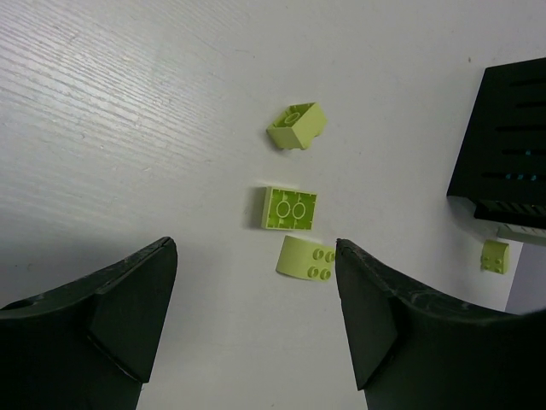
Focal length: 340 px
Q: Right or left: which way to slide the gripper toward the rounded lime lego near (304, 260)?
A: Looks like right.
Q: How far is it, along the gripper's heading, from the fingertips to the rounded lime lego near (304, 260)?
A: Around 6.5 centimetres forward.
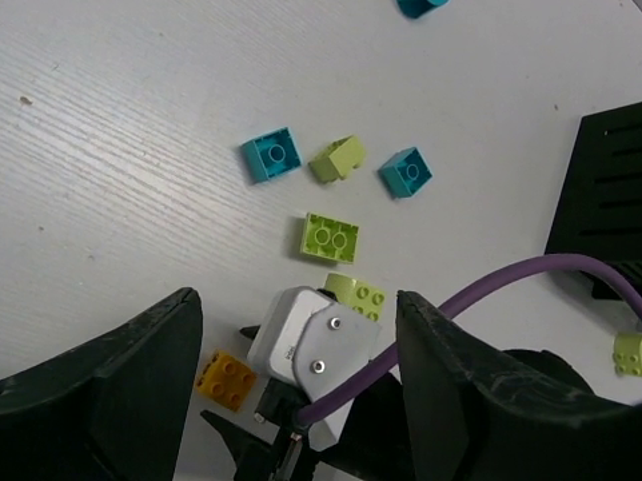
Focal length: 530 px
Q: Right or left: which way to slide the gripper toward the yellow lego near (226, 381)?
A: Looks like left.
Q: How far is it, along the gripper's heading, from the fingertips to the yellow lego near (226, 381)?
A: Around 7.6 centimetres forward.
